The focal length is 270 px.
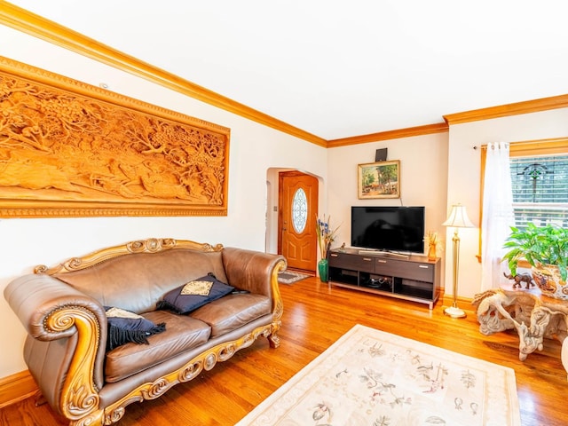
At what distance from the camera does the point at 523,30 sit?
1930 millimetres

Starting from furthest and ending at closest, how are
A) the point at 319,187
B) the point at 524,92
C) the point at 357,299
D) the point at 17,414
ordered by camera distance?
the point at 319,187 > the point at 357,299 > the point at 524,92 > the point at 17,414

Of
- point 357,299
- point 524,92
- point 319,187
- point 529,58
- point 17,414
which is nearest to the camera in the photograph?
point 17,414

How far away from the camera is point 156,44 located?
2.18 metres

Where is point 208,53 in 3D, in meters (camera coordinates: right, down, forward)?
(-0.63, -1.33, 2.29)

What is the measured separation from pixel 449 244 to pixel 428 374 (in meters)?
2.08

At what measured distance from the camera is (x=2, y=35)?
1.79 metres

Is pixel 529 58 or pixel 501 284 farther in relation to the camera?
pixel 501 284

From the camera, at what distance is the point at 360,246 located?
4.44 m

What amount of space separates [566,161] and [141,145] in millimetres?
4436

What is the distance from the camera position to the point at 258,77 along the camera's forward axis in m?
2.67

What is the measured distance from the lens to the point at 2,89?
5.80 feet

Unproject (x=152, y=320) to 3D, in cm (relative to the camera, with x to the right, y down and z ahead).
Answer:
(-95, 78, 197)

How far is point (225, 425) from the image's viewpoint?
64.0 inches

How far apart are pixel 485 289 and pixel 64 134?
4.50 meters

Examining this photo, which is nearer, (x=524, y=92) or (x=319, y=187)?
(x=524, y=92)

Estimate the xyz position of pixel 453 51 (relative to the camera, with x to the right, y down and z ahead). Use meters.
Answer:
(1.35, -1.29, 2.20)

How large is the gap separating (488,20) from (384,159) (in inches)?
105

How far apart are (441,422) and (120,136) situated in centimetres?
309

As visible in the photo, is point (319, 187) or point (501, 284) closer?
point (501, 284)

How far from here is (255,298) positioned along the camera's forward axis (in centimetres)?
241

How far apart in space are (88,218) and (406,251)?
3.86m

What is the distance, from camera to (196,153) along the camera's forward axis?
288 cm
